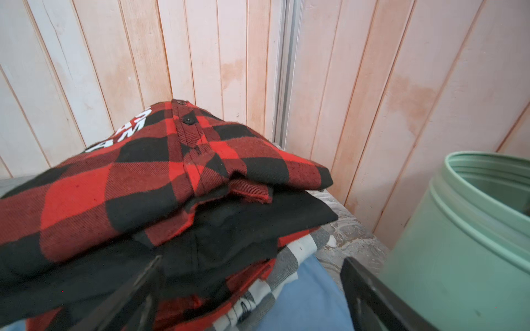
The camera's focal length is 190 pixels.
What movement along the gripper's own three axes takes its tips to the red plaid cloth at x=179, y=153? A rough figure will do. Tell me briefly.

The fingertips need to go 0.07 meters to the left, 0.02 meters up and 0.08 meters forward.

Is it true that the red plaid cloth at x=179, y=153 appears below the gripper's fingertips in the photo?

No.

